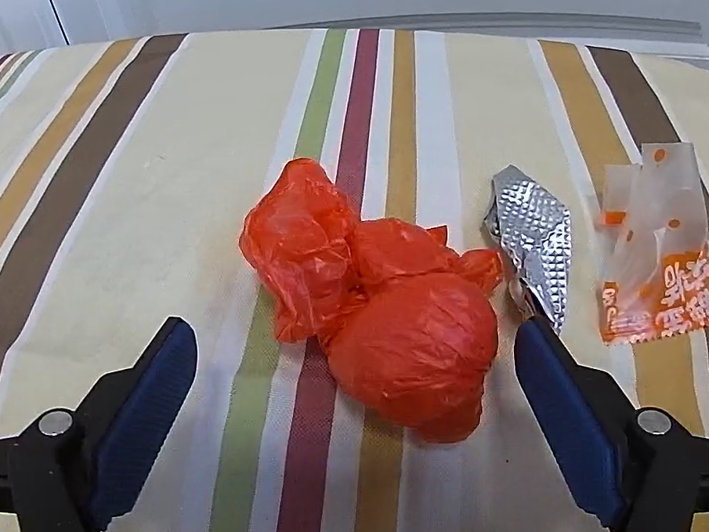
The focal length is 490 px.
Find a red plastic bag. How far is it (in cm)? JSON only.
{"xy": [401, 316], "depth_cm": 11.4}
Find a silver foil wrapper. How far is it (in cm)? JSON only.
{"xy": [527, 221], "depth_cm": 16.4}
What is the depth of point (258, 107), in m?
0.236
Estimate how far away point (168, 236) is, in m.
0.184
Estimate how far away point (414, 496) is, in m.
0.116
